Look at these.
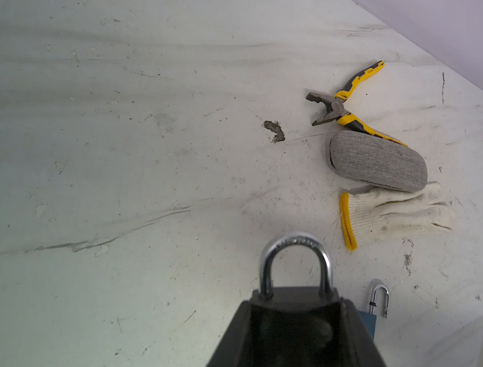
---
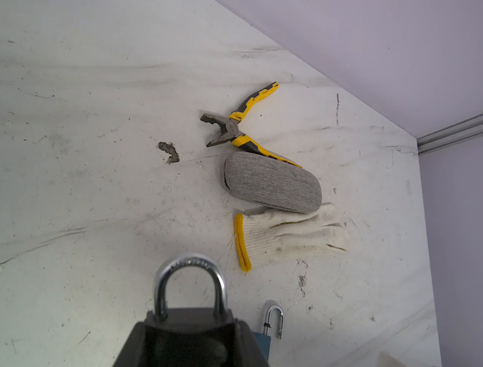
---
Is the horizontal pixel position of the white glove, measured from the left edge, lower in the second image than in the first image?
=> Yes.
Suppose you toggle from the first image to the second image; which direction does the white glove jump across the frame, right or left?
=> Left.
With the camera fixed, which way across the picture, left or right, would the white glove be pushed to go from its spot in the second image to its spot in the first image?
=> Right.
